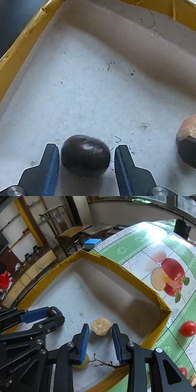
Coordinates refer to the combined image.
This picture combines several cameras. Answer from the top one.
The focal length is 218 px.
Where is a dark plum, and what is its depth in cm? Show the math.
Location: (85, 155)
Edges: (61, 151), (110, 160)
Size in pixels = sqrt((110 - 61)**2 + (160 - 151)**2) = 50 px
Actual size ~ 2.8 cm
Distance from the camera = focal length * actual size / size in pixels = 218 * 2.8 / 50 = 12.2 cm
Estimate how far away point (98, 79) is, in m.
0.147
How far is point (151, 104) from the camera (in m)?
0.149
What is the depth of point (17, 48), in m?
0.109
